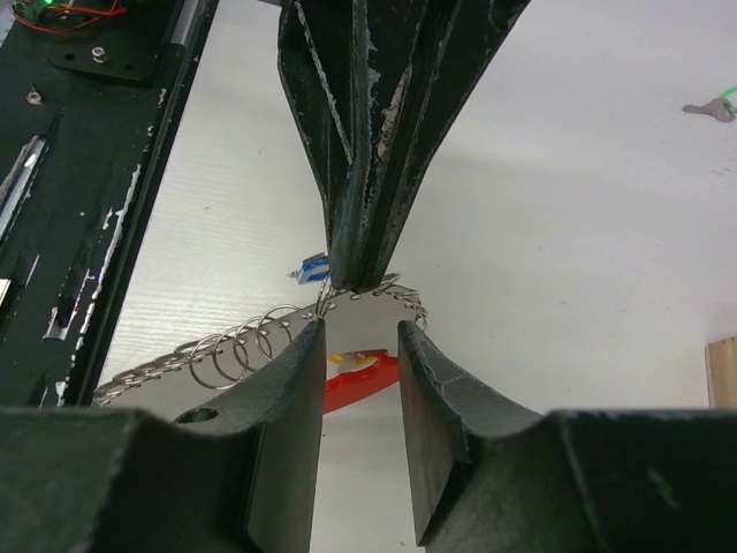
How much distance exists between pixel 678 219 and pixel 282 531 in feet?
1.294

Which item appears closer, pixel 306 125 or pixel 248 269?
pixel 306 125

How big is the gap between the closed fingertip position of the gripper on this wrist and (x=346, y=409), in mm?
121

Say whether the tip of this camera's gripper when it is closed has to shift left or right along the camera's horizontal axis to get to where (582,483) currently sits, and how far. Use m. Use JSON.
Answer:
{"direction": "right", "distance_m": 0.017}

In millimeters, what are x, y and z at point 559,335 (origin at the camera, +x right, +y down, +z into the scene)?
(126, 38, 297)

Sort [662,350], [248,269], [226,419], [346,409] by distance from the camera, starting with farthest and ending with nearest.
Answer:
[662,350] > [248,269] > [346,409] > [226,419]

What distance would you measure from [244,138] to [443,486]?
305 millimetres

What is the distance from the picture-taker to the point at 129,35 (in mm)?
328

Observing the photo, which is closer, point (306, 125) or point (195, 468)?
point (195, 468)

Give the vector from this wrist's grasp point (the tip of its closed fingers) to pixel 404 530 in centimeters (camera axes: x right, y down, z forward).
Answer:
(2.1, 11.6, 8.5)

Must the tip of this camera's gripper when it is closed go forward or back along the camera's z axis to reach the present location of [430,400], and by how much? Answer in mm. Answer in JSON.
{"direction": "back", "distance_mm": 67}

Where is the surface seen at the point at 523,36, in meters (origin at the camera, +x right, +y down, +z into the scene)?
(0.145, -0.226, 0.416)

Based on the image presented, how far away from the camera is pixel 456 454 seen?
0.176 feet

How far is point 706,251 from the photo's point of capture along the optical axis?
347 mm

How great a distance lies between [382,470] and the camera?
0.245 meters

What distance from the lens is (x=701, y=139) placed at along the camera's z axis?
0.399 m

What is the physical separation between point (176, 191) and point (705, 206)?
410 mm

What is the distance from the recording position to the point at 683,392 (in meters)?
0.295

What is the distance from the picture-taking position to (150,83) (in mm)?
322

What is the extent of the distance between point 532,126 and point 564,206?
0.257 ft

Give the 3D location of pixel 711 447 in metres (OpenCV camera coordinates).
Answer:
(0.025, 0.012, 0.032)

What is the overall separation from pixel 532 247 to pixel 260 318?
19.5 centimetres

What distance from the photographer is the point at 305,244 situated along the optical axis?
0.962 ft

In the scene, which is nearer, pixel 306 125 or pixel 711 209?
pixel 306 125

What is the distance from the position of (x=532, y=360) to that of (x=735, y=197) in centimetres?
25.5

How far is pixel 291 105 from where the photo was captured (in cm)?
13.7

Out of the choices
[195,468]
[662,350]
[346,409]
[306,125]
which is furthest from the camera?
[662,350]
